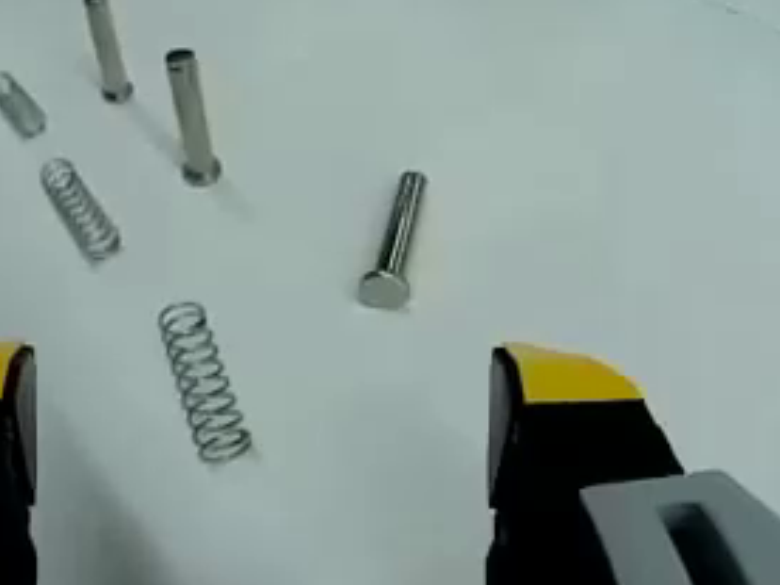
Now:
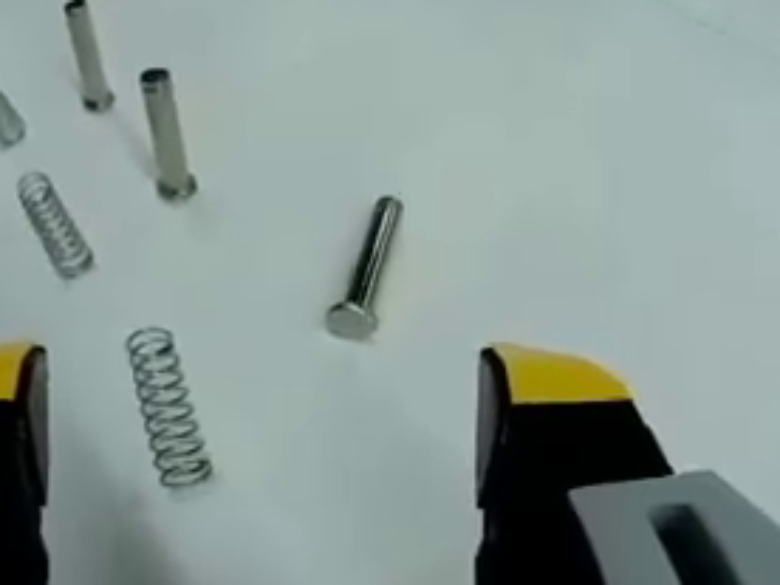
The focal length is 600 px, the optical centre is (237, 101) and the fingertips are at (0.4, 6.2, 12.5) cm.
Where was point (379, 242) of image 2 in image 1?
[406, 215]
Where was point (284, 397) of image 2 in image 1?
[319, 367]
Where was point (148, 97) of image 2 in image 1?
[173, 77]
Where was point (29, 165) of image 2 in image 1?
[52, 153]
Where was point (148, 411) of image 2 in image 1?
[183, 385]
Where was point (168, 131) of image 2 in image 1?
[192, 113]
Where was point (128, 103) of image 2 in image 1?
[149, 90]
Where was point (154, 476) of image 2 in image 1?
[191, 451]
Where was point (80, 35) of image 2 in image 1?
[99, 26]
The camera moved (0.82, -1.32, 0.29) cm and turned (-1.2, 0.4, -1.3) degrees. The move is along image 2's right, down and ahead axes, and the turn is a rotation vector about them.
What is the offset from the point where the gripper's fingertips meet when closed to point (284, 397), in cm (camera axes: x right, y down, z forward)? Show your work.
Match in image 1: (319, 367)
Lens distortion: too large to triangulate
Depth by eye ≈ 17.6 cm
Right of the camera ≈ 1.5 cm
Down from the camera ≈ 9.5 cm
From the fingertips = (right, down, depth) - fingertips = (1.5, 9.5, 17.6) - (0.4, 6.2, 12.5) = (1.1, 3.3, 5.1) cm
If I closed now, would that point be between the fingertips? no
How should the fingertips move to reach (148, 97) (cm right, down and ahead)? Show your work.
Match in image 1: (173, 77)
Lens distortion: small
Corrected for the turn = (173, 77) rotated by (1.2, -0.4, 1.3) degrees = (169, 63)
Parallax in y = 63 - 97 = -34 px
Pixels from centre = 63 - 101 = -38 px
Depth = (focal length * move down - pixels from centre * move ahead) / parallax = (600 * (-1.32) - (-38) * 0.29) / (-34) = (-792 - (-11.02)) / (-34) = -780.98 / (-34) = 23.0 cm
Right of the camera = (x - centre x) * depth / focal length = (148 - 237) * 23.0 / 600 = -3.4 cm
Down from the camera = (y - centre y) * depth / focal length = (97 - 101) * 23.0 / 600 = -0.2 cm
From the fingertips = (right, down, depth) - fingertips = (-3.4, -0.2, 23.0) - (0.4, 6.2, 12.5) = (-3.8, -6.4, 10.5) cm
If I closed now, would that point be between the fingertips? no
